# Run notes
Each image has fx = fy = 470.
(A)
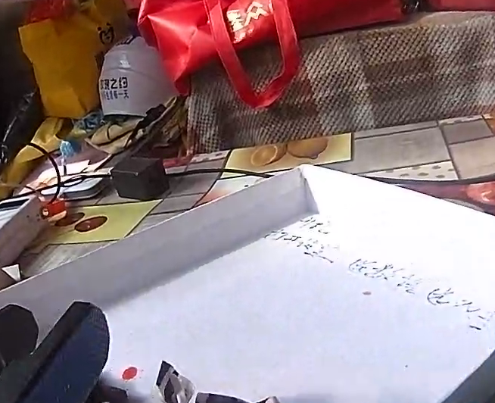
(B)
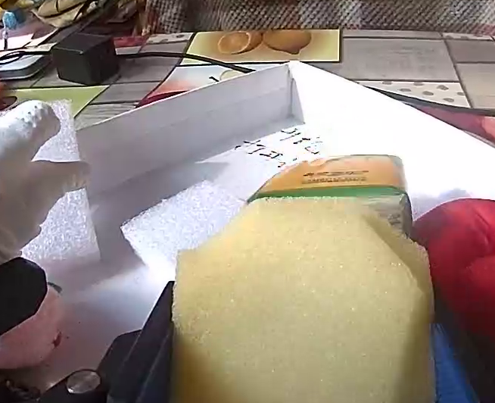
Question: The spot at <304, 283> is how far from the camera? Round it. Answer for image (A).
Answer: ~31 centimetres.

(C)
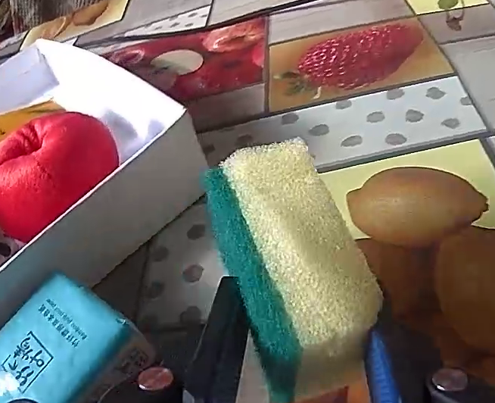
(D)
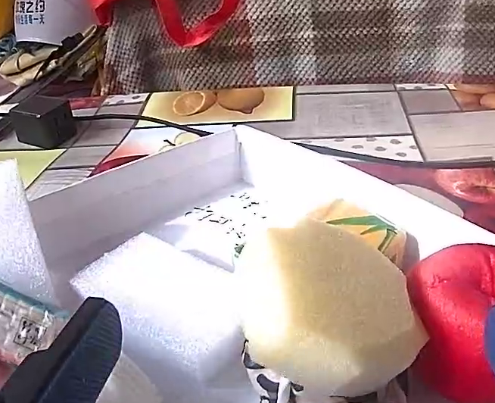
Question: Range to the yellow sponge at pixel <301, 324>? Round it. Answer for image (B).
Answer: ~10 centimetres.

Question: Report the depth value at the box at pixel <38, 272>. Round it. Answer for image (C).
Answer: ~17 centimetres.

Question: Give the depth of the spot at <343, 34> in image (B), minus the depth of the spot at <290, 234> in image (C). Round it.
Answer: 34 centimetres.

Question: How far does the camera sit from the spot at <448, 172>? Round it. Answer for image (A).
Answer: ~42 centimetres.

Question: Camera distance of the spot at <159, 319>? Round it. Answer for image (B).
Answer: ~11 centimetres.

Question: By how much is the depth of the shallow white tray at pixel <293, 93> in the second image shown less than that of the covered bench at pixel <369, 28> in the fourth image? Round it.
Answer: 23 centimetres.

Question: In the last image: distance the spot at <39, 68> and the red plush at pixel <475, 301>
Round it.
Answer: ~73 centimetres.

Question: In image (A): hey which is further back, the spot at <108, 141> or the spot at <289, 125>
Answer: The spot at <108, 141>.

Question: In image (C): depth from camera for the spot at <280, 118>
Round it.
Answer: ~24 centimetres.

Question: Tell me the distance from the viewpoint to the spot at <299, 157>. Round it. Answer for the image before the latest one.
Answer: ~12 centimetres.

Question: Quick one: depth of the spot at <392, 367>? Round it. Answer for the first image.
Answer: ~22 centimetres.

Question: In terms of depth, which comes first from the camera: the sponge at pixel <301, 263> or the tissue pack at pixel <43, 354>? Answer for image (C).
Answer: The sponge.

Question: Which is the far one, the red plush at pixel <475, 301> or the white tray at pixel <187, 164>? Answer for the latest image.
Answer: The white tray.

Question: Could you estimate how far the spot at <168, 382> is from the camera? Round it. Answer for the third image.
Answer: ~8 centimetres.

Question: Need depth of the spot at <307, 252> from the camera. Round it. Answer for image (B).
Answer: ~11 centimetres.

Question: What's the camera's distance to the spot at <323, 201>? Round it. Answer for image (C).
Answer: ~12 centimetres.

